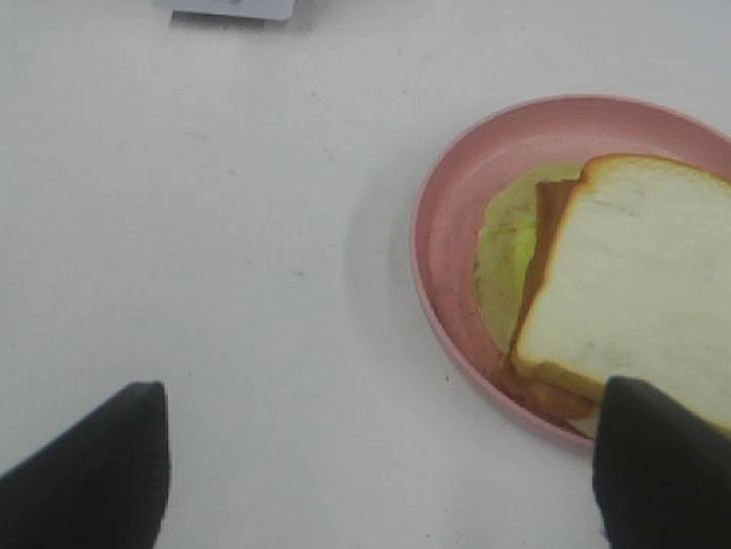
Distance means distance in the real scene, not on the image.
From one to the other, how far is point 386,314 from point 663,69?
0.26 m

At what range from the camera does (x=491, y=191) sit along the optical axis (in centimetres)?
40.9

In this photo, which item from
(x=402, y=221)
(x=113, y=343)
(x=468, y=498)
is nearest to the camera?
(x=468, y=498)

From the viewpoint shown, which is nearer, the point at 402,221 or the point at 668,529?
the point at 668,529

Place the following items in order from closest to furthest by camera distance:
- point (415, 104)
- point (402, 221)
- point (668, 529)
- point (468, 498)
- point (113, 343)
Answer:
point (668, 529)
point (468, 498)
point (113, 343)
point (402, 221)
point (415, 104)

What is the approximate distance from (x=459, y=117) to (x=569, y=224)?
13.2cm

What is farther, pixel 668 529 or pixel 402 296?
pixel 402 296

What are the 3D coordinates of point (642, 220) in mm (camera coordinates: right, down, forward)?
(133, -26, 349)

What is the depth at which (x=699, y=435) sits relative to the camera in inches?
3.82

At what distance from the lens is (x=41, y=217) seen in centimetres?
41.6

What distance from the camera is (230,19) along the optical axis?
49.5cm

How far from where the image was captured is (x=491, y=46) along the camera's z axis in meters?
0.48

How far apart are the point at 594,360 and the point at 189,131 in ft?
0.90

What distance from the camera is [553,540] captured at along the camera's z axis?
1.077 ft

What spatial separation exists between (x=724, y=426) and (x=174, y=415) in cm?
24.5

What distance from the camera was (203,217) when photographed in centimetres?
41.5

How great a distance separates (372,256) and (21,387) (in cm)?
18.6

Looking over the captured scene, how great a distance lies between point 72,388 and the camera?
366mm

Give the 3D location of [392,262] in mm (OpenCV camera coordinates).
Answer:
(15, -6, 399)

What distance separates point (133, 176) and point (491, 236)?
0.692ft

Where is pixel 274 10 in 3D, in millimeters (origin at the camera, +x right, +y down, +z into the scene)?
(-59, -169, 466)

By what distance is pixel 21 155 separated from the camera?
1.437ft
